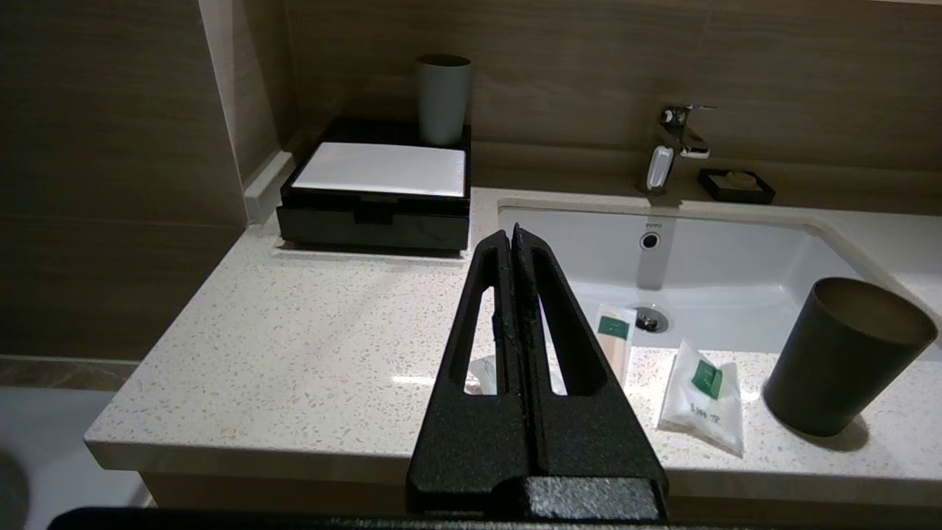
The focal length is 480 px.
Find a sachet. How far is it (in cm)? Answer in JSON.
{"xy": [703, 398], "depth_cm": 38.8}
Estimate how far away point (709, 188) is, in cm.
74.6
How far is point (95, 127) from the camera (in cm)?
52.0
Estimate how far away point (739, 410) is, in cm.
38.7
